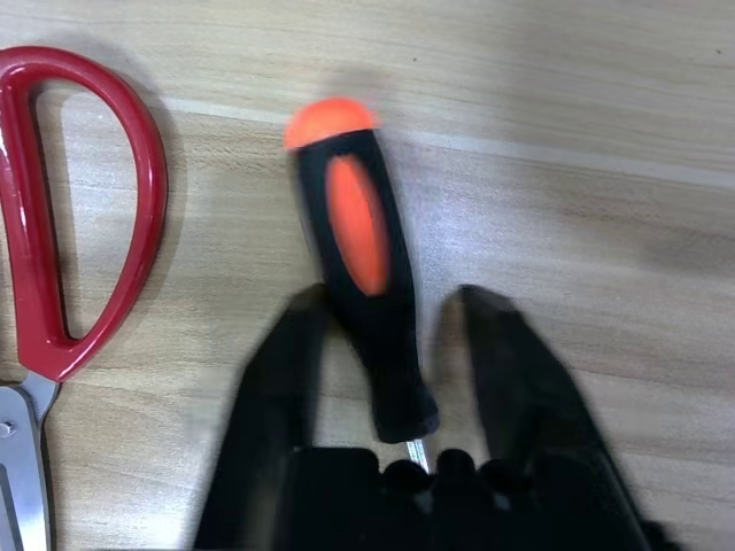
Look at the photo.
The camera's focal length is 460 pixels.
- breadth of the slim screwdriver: 2cm
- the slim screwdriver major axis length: 8cm
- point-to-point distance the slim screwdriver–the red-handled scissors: 8cm
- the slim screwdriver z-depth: 10cm
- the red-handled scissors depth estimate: 12cm
